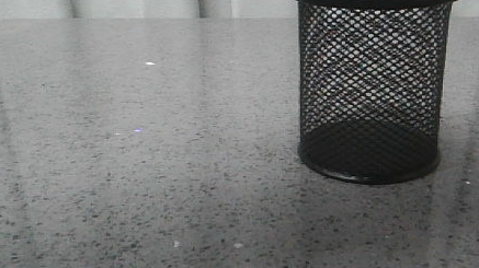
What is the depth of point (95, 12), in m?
0.707
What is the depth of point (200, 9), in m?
0.710
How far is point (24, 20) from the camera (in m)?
0.669
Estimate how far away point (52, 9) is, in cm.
66.6
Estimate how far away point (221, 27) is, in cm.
71.7
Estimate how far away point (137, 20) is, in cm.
70.8
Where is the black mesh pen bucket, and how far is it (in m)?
(374, 51), 0.253 m
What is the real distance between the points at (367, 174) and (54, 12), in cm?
54.9
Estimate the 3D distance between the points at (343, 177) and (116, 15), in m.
0.532
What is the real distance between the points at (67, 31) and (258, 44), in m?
0.241
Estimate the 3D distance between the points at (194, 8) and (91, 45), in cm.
16.2
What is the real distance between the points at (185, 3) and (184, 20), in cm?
2.0
